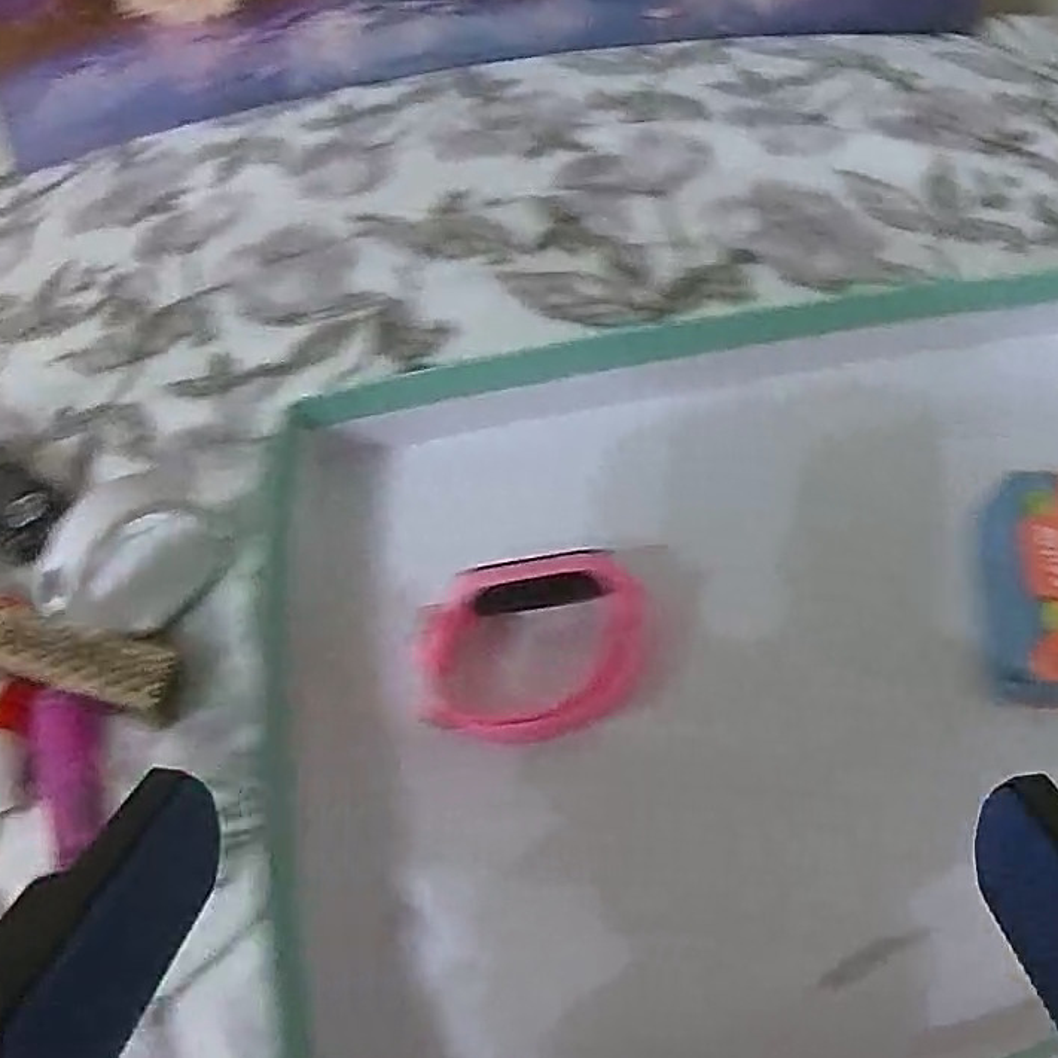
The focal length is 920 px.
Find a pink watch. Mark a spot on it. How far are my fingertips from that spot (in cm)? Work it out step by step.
Where the fingertips would meet: at (596, 760), depth ≈ 12.9 cm
Pink watch: at (527, 585), depth ≈ 25.4 cm
Ahead = object depth - fingertip depth = 25.4 - 12.9 = 12.5 cm
Right of the fingertips ≈ -1.8 cm
Down from the fingertips ≈ -1.5 cm
Total distance = sqrt(ahead^2 + right^2 + down^2) = sqrt(12.5^2 + (-1.8)^2 + (-1.5)^2) = 12.7 cm
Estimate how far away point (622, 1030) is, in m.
0.201
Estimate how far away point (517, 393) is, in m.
0.301
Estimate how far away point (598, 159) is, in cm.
39.7
